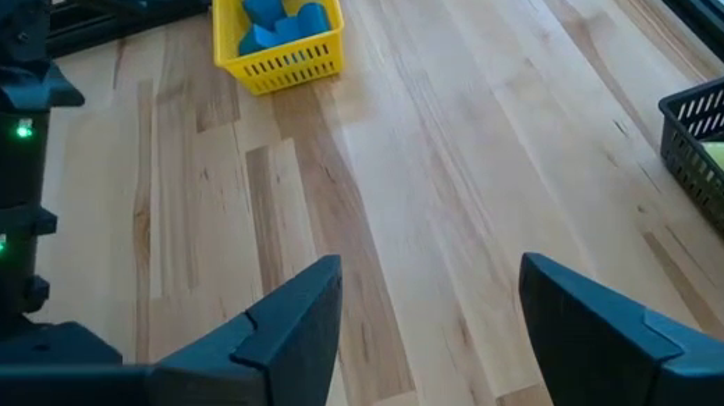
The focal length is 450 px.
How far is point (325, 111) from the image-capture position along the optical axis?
0.413 metres

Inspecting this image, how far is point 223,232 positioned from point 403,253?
14.6 centimetres

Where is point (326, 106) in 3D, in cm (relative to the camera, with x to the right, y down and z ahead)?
(-3.2, -8.9, 41.7)

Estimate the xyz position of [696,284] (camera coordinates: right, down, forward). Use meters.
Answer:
(0.215, 0.053, 0.276)

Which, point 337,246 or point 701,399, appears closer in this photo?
point 701,399

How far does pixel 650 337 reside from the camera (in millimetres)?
62

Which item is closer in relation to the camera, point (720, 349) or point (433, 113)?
point (720, 349)

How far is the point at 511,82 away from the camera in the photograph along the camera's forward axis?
387 millimetres

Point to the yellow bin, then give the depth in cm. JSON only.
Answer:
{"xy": [276, 20], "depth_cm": 46.6}

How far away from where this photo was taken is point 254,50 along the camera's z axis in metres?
0.418

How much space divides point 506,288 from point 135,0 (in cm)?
48.6

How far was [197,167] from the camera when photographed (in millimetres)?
411

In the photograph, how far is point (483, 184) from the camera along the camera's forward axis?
344 millimetres

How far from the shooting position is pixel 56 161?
0.451 m

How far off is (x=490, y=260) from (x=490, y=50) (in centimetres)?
20.8

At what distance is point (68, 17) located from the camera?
542 millimetres

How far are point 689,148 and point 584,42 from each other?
161mm

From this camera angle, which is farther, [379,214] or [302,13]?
[302,13]
